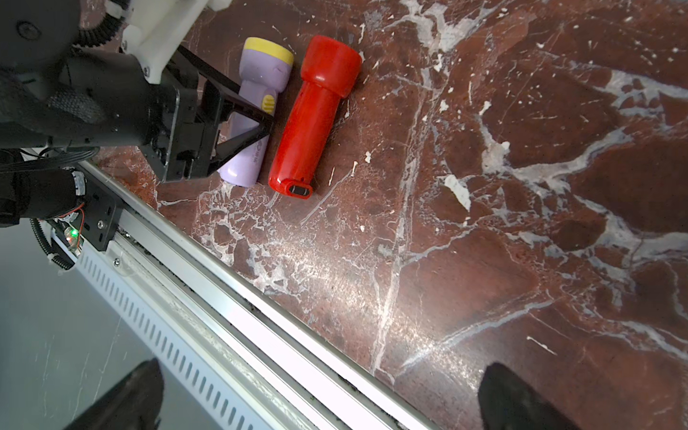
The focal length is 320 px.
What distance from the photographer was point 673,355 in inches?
7.98

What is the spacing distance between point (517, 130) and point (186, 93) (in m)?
0.221

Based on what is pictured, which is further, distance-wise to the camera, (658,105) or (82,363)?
(82,363)

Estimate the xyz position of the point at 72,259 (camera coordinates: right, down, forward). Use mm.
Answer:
(-390, 59, 434)

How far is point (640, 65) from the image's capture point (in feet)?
0.675

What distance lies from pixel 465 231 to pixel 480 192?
0.093 feet

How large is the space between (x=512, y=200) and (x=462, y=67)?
0.322 ft

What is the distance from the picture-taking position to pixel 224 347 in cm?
32.0

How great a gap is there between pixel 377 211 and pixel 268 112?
0.415 ft

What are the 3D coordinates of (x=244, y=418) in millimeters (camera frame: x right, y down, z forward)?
(-95, 179, 311)

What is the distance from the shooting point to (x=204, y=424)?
329 millimetres

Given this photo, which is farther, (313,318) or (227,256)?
(227,256)

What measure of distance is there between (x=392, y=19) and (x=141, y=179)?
0.334 metres

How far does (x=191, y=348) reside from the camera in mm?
338

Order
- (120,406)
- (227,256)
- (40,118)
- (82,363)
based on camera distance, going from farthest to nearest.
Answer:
(82,363), (227,256), (40,118), (120,406)

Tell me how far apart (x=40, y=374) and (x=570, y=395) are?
0.635 m

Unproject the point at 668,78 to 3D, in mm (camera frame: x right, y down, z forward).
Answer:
(190, -76, 201)

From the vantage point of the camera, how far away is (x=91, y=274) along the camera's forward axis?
408 mm

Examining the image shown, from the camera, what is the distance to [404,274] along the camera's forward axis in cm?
25.8

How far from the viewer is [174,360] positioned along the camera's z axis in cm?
34.7

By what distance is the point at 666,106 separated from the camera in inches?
7.95

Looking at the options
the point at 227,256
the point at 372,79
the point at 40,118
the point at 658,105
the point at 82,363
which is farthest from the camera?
the point at 82,363
